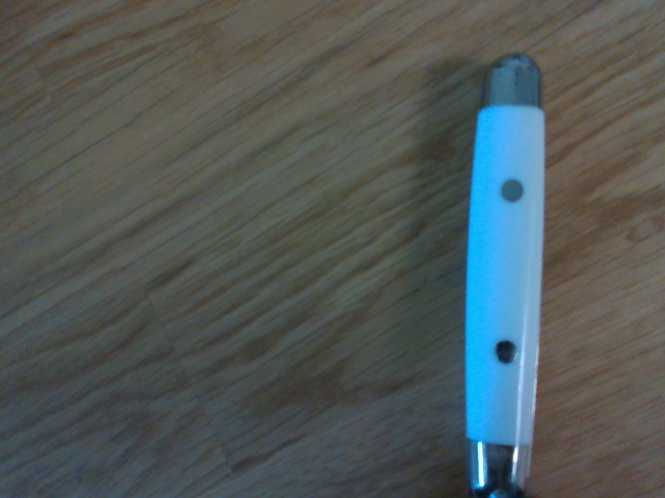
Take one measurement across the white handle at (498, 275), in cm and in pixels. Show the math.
Actual span ~ 1.5 cm
Opposite edges: (466, 274), (541, 277)
Span in the image = sqrt((541 - 466)**2 + (277 - 274)**2) = 75 px
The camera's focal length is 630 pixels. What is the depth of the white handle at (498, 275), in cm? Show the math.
Depth = focal length * actual span / span in the image = 630 * 1.5 / 75 = 12.6 cm
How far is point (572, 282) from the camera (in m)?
0.147
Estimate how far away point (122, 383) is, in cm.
15.1
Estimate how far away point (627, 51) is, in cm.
15.1
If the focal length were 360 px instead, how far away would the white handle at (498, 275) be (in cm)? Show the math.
Depth = focal length * actual span / span in the image = 360 * 1.5 / 75 = 7.2 cm
